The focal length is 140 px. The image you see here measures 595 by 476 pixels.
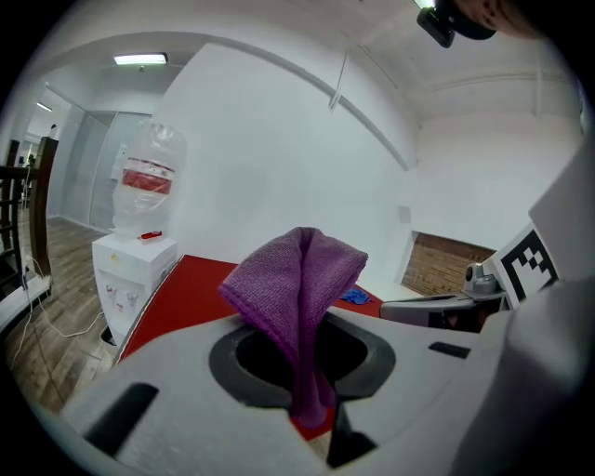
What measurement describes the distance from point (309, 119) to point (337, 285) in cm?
108.7

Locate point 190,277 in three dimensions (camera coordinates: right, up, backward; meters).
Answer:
(-0.459, -0.173, -0.496)

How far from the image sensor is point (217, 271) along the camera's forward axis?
627mm

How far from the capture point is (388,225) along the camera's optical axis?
4.646ft

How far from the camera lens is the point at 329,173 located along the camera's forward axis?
0.947 metres

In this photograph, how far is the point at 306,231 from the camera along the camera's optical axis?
11.7 cm

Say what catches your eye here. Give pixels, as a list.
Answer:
- folded purple cloth (297, 298)

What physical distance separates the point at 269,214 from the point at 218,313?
59.4cm

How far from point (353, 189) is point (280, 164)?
0.634m

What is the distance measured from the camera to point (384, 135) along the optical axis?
1091 mm

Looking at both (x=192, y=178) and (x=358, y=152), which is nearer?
(x=192, y=178)

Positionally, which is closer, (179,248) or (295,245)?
(295,245)

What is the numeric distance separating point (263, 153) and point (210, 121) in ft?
1.169

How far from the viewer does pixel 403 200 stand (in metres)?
1.461

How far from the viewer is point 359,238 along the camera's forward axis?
48.37 inches

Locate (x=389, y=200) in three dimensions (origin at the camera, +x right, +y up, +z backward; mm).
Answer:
(970, 392, -1333)

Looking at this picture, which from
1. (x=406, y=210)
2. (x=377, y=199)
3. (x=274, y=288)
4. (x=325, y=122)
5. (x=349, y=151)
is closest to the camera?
(x=274, y=288)

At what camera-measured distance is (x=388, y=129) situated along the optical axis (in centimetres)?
110.1
